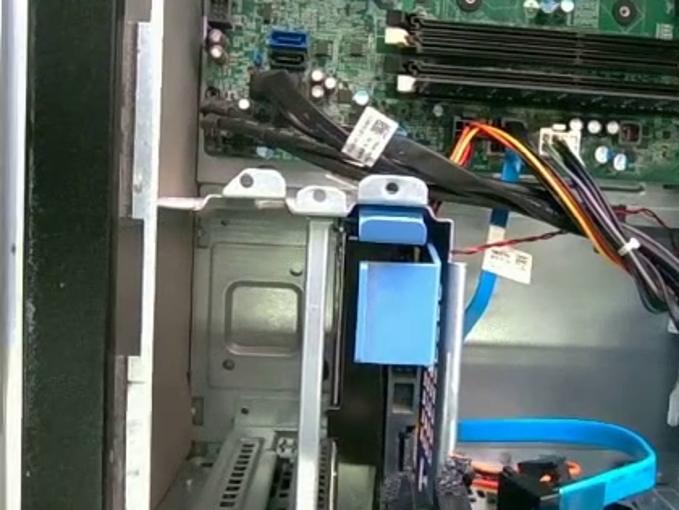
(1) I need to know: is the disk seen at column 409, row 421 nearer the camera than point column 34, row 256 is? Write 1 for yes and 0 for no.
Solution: 0
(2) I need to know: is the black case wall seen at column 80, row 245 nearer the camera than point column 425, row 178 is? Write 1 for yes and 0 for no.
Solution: 1
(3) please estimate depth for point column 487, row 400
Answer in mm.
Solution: 325 mm.
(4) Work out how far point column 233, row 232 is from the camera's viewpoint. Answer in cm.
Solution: 31.4 cm.
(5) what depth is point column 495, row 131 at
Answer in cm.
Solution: 26.3 cm.
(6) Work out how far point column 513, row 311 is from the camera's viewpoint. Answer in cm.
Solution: 32.2 cm.
